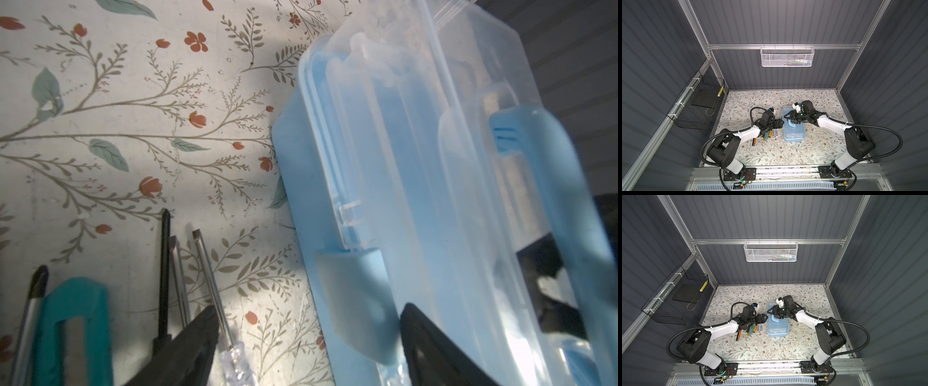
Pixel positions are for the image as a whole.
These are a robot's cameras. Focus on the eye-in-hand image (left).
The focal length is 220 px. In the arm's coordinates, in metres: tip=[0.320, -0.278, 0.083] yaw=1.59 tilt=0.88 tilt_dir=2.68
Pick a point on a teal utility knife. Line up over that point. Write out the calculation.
Teal utility knife: at (77, 327)
Where the gripper would land: (258, 297)
Gap right in the picture ≈ -0.090 m
Gap up in the picture ≈ -0.006 m
Picture right, in the arm's axes = (cos(yaw), sin(yaw)) = (cos(1.59), sin(1.59)) = (-0.019, 1.000)
Picture up, in the arm's axes = (-sin(yaw), cos(yaw)) = (-1.000, -0.019)
Move = gap right × picture right + gap up × picture up = -0.090 × (-0.019, 1.000) + (-0.006) × (-1.000, -0.019) = (0.008, -0.090) m
Target = tip + move = (0.320, -0.278) + (0.008, -0.090) = (0.328, -0.368) m
Length of the move = √(0.008² + (-0.090)²) = 0.090 m
Already lined up (within 0.02 m)? 0.090 ≥ 0.02, so no
